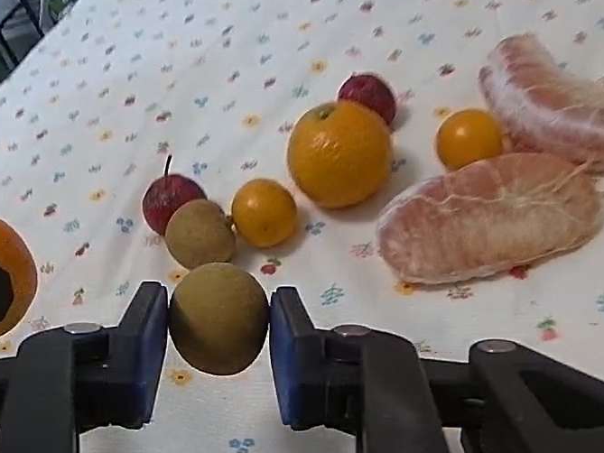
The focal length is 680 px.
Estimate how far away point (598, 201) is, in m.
0.194
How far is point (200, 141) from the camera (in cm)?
32.0
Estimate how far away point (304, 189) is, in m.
0.244
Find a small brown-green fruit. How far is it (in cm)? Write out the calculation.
Pixel: (221, 307)
Endpoints: (215, 374), (222, 263)
Size in pixels = sqrt((222 - 215)**2 + (374 - 263)**2) = 111 px
Actual size ~ 2.3 cm
Depth = focal length * actual size / size in pixels = 680 * 2.3 / 111 = 14.1 cm
